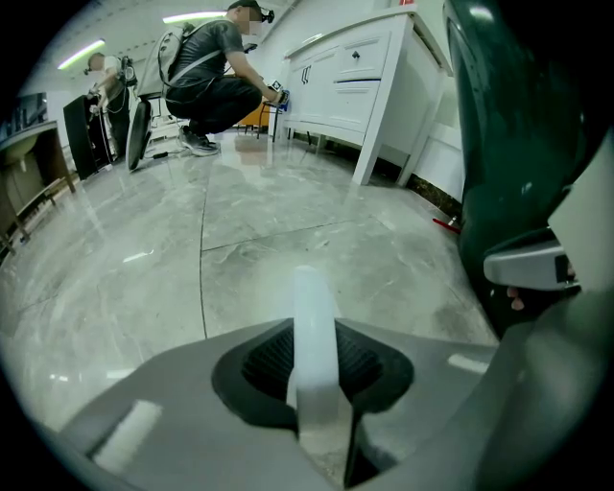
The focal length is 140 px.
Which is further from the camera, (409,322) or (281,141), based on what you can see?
(281,141)

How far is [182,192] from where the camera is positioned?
12.57 inches

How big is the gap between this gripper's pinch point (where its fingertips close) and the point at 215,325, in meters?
0.119

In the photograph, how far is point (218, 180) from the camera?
0.393 m

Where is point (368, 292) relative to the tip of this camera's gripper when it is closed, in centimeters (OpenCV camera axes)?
(7.9, 1.3, 8.9)

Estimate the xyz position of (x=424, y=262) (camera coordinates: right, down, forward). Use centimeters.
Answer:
(25.6, 3.4, 27.2)

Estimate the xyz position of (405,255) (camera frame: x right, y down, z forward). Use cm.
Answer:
(20.5, 1.8, 27.6)

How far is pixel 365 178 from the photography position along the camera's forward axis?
55.6 centimetres

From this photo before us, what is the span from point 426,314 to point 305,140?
1.991 m

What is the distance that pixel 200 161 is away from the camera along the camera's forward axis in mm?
543

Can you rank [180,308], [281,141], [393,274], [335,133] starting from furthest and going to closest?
[281,141] > [335,133] > [393,274] > [180,308]

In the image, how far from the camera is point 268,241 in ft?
0.788

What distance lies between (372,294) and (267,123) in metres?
2.587

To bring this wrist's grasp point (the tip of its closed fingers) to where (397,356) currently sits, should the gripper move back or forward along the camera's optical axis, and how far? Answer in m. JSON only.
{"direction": "back", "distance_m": 0.063}

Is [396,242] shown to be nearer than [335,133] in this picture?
Yes

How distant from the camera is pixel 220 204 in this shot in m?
0.298

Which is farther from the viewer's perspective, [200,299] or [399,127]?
[399,127]

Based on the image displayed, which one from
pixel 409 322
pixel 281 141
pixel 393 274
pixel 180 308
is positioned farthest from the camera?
pixel 281 141

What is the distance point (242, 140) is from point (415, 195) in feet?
5.019

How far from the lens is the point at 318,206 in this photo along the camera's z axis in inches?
13.99

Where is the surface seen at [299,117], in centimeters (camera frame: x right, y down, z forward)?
(-6.3, -85.1, 75.6)

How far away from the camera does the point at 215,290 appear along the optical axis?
6.35 inches

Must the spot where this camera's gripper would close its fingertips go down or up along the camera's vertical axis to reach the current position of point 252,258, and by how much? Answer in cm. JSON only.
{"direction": "up", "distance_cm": 3.6}

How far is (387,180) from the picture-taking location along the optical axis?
762 millimetres

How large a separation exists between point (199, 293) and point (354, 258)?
9.45 inches

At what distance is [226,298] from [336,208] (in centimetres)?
31.4

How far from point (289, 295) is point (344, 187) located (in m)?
0.459
